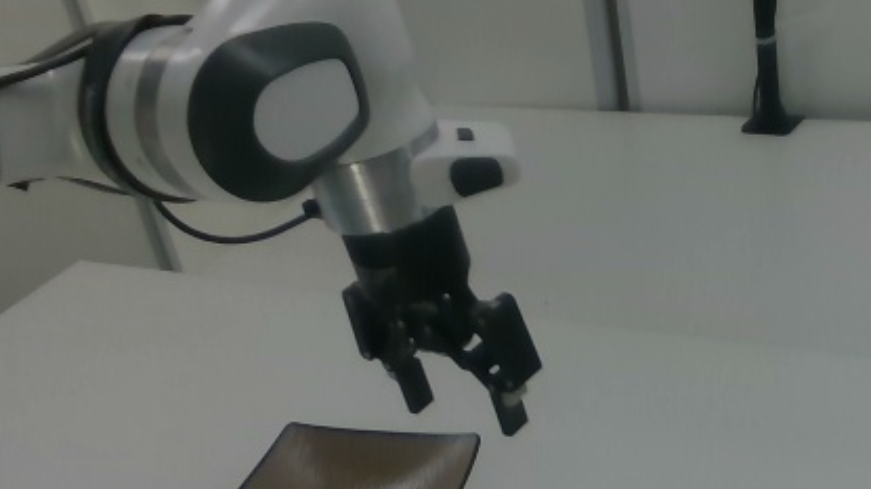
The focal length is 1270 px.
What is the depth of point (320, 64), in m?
0.686
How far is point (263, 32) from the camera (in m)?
0.679
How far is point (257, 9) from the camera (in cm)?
68.2
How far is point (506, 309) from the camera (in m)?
0.820
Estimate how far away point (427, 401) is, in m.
0.935
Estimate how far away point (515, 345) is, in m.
0.828
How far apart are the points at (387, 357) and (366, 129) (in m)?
0.204
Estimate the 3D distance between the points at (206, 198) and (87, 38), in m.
0.131
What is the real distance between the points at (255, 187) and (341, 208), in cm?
9.7
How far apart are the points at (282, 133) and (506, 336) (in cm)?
20.8
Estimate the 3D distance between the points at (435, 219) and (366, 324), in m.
0.124
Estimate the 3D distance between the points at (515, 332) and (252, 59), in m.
0.246
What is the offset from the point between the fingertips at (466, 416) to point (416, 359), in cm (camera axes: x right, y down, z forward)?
-3.8, -4.1, 1.2
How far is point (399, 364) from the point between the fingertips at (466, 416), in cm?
6.1
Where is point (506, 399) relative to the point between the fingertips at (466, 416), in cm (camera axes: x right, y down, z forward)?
3.2, -1.2, -5.2
